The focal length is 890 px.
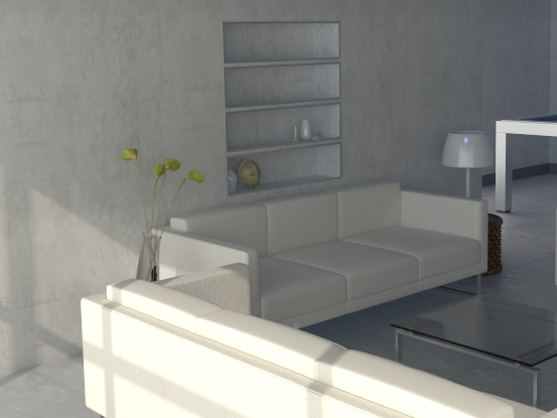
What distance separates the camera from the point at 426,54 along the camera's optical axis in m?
6.12

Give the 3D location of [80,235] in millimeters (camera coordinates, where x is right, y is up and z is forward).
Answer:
(-1000, -132, 4482)

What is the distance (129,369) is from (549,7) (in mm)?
8149

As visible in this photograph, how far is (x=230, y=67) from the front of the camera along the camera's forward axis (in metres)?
4.98

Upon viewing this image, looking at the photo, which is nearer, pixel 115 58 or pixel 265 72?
pixel 115 58

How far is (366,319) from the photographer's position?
5.06m

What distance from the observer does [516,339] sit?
4120mm

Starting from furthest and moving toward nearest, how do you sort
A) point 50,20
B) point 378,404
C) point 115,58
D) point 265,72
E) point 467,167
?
1. point 467,167
2. point 265,72
3. point 115,58
4. point 50,20
5. point 378,404

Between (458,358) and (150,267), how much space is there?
1564 millimetres

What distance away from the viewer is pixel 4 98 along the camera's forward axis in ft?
13.5

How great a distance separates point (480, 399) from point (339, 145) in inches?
138

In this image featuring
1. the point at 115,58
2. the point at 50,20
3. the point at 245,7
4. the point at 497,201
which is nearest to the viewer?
the point at 50,20

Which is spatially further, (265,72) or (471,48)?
(471,48)

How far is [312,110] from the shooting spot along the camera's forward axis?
5.76 meters

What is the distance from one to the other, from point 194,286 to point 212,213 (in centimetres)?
110

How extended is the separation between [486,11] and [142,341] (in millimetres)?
7100

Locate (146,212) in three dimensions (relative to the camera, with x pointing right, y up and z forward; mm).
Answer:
(-702, -15, 4733)

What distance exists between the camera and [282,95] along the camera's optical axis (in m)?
5.57

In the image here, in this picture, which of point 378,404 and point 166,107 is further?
point 166,107

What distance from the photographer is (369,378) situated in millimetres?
2431

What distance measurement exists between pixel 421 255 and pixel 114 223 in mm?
1698

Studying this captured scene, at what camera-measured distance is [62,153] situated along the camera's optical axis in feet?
14.3

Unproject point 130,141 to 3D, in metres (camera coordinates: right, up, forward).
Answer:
(-0.77, 0.35, 4.61)
